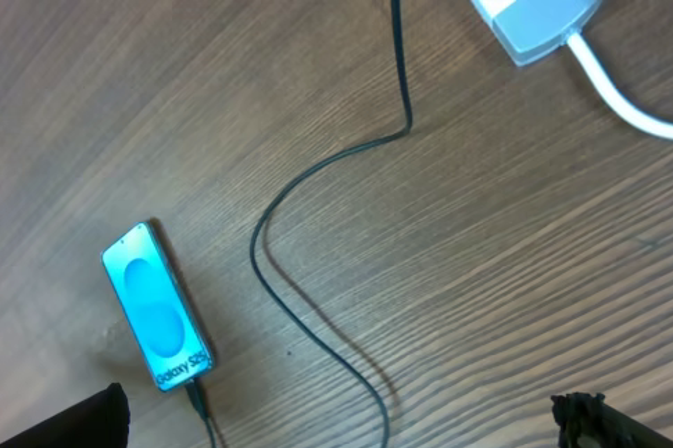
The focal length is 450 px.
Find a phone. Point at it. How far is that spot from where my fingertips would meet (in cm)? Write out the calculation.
Where the fingertips would meet: pixel (344, 413), depth ≈ 9.5 cm
Phone: pixel (163, 321), depth ≈ 39.7 cm
Forward = object depth - fingertip depth = 39.7 - 9.5 = 30.2 cm
Right of the fingertips ≈ -16.1 cm
Down from the fingertips ≈ 3.0 cm
Distance = sqrt(forward^2 + right^2 + down^2) = sqrt(30.2^2 + (-16.1)^2 + 3.0^2) = 34.4 cm
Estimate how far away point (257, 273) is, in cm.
36.8
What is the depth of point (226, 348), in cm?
38.4
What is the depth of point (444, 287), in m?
0.315
